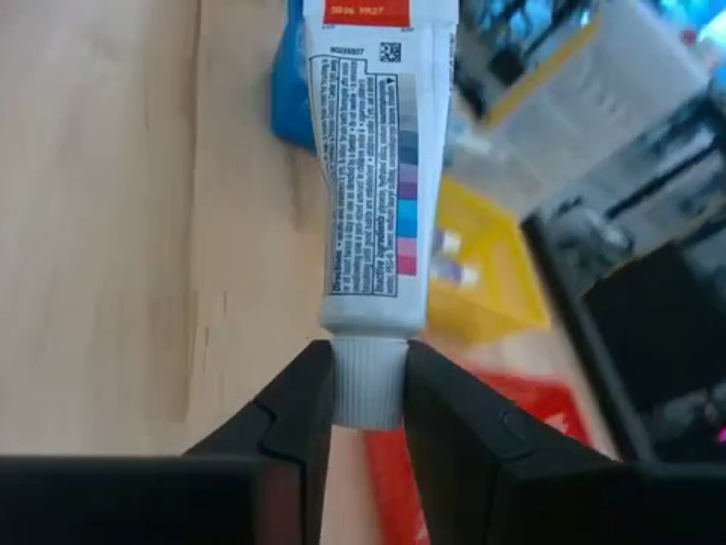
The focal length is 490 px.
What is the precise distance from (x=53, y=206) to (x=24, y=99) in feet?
0.23

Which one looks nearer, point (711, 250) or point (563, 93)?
point (563, 93)

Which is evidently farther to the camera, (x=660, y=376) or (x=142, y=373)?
(x=660, y=376)

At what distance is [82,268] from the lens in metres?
0.22

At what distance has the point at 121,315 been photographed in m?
0.23

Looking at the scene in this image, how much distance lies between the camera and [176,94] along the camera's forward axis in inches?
12.96

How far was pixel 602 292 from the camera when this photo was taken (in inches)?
109.54

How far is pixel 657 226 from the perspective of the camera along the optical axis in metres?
3.20

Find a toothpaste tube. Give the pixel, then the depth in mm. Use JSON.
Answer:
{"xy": [371, 182], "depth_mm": 101}

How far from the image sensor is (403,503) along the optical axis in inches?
9.36

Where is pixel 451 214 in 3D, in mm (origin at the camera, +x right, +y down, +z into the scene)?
(71, -47, 408)

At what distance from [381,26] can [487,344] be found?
0.33m

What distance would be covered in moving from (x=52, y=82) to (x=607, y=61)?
40.6 cm

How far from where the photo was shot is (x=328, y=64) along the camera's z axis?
0.358 ft

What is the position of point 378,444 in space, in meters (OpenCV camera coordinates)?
(0.008, 0.092, 0.264)

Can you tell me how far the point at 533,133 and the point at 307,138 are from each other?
0.21 meters

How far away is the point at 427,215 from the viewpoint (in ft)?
0.33

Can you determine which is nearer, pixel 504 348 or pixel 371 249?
pixel 371 249
